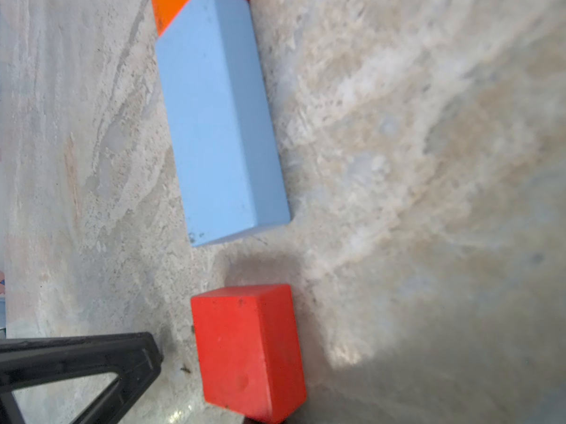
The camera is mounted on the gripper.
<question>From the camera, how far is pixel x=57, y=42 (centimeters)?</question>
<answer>19.3 cm.</answer>
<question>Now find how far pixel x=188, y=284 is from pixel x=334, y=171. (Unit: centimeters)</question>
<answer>7.3 cm.</answer>
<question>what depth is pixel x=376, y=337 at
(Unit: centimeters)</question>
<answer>7.3 cm.</answer>
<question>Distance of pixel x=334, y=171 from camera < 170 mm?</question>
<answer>Yes.</answer>
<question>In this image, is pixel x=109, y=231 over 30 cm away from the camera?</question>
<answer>No.</answer>
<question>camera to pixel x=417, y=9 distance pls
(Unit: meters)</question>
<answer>0.067 m.</answer>
